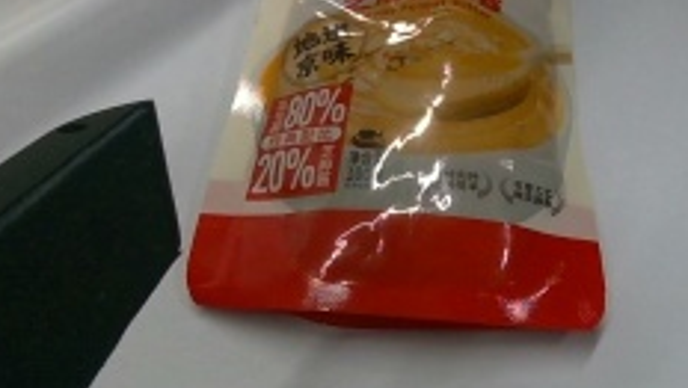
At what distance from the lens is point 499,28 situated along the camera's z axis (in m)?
0.159

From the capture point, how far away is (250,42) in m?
0.179

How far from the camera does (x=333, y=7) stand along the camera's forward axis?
0.171 metres

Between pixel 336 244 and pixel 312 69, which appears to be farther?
pixel 312 69

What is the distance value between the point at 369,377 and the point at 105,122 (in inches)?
3.32

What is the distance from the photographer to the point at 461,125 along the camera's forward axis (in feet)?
0.471

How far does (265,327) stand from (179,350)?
0.018 meters

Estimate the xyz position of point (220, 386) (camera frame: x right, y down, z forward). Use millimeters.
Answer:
(-24, 39, 139)

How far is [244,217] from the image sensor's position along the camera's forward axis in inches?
5.80

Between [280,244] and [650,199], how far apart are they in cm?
9.0

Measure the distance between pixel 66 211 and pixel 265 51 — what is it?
115 mm

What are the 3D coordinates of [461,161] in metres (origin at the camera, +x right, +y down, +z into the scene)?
(0.026, -0.007, 0.139)

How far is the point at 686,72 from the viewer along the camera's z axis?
170 millimetres

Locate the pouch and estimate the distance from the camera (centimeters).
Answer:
(410, 128), 14.4 centimeters

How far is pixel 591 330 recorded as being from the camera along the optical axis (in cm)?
13.6

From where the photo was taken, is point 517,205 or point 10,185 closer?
point 10,185

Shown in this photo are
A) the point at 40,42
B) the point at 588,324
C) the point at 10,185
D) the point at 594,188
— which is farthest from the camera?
the point at 40,42

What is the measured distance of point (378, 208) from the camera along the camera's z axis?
13.7 centimetres
